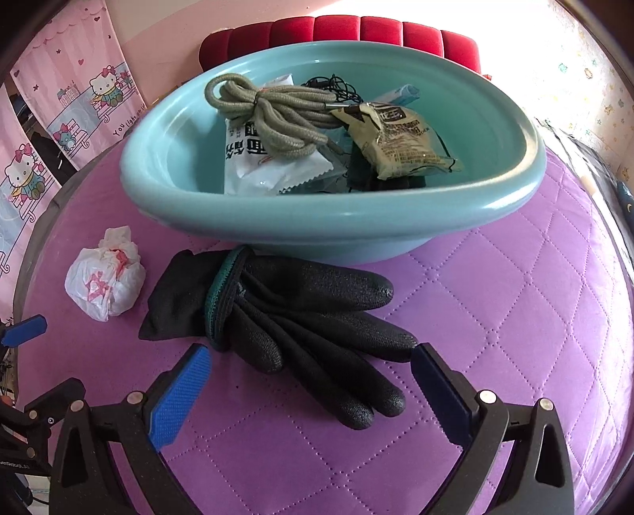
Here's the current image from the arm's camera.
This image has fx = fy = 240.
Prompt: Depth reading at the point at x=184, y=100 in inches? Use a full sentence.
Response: The point at x=184, y=100 is at a depth of 5.6 in.

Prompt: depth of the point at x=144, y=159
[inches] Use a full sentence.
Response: The estimated depth of the point at x=144, y=159 from the camera is 3.7 in.

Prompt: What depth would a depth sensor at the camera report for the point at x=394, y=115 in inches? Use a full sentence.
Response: The depth of the point at x=394, y=115 is 5.6 in.

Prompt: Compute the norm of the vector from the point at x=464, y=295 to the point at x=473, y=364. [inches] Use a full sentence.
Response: The Euclidean distance from the point at x=464, y=295 to the point at x=473, y=364 measures 1.8 in.

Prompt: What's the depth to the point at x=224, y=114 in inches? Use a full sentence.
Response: The point at x=224, y=114 sits 5.2 in from the camera.

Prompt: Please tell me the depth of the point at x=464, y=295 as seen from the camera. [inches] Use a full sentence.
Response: The point at x=464, y=295 is at a depth of 5.3 in.

